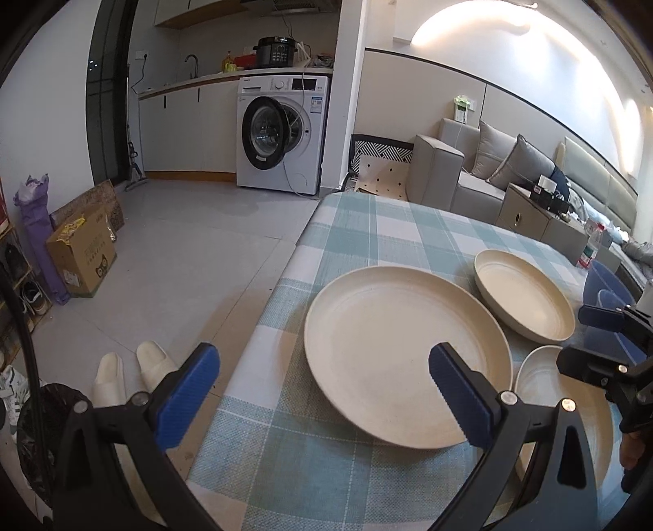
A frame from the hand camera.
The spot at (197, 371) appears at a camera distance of 0.08 m.
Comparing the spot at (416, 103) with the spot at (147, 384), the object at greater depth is the spot at (416, 103).
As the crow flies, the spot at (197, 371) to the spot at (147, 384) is 0.65 m.
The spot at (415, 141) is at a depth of 1.72 m.
